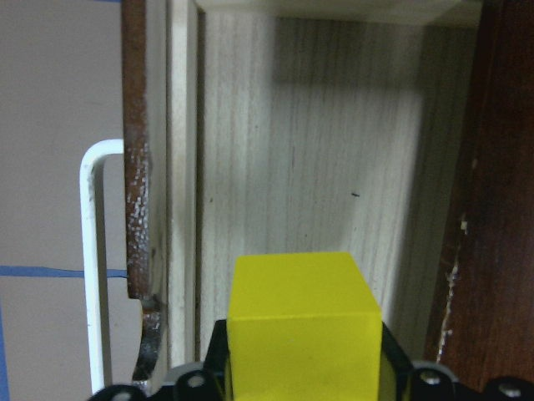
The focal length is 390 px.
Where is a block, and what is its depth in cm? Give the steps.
Location: (304, 321)
Opposite edges: (227, 326), (381, 326)
Size in pixels = 381 - 227 = 154 px
Actual size ≈ 5.0 cm
Depth = focal length · actual size / size in pixels = 390 · 5.0 / 154 = 12.7 cm
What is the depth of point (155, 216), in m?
0.170
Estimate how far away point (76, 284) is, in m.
0.363
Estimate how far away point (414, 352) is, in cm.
26.1
